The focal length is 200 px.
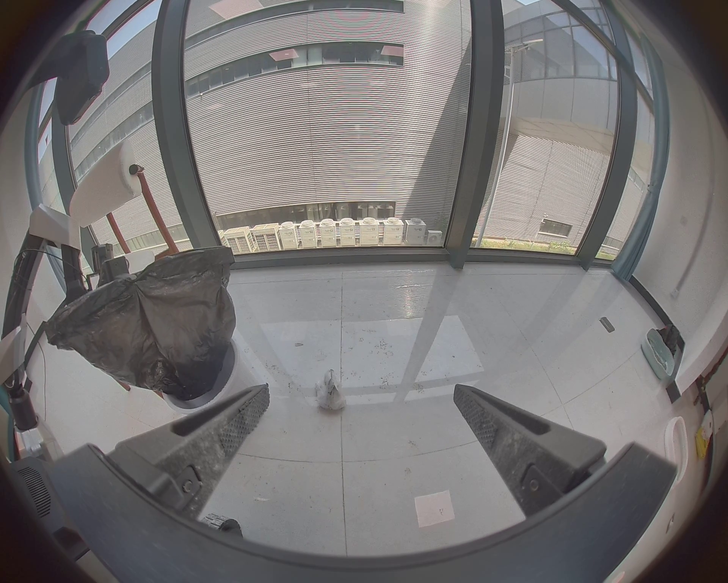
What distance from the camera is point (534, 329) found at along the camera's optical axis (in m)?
0.744

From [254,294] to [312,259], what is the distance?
1.219 feet

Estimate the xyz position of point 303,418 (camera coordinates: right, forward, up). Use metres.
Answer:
(-0.180, 0.513, -0.372)

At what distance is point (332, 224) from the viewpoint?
1.061m

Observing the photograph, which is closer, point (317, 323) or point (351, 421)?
point (351, 421)

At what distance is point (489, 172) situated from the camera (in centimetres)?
74.4

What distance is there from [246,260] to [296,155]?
2.149 ft

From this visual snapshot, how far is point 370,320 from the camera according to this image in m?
0.812

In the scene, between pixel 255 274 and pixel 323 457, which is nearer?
pixel 323 457

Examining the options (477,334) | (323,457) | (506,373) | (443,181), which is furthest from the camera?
(443,181)

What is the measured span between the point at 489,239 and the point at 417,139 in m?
0.788

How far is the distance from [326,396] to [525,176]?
151.5 centimetres

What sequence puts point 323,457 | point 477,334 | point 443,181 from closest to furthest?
1. point 323,457
2. point 477,334
3. point 443,181

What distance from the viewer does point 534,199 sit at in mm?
965

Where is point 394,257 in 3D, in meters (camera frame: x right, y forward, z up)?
(0.178, 1.129, 0.210)

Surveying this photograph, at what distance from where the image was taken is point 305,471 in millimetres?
400

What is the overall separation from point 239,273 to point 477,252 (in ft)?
4.834

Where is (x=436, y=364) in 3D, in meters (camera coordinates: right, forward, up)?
(0.258, 0.653, -0.250)

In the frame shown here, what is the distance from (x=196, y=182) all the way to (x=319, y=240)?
30.59 inches

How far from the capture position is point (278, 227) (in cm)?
104.3

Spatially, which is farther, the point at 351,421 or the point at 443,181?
the point at 443,181

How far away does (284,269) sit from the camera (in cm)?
108.7

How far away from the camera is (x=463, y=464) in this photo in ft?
1.310
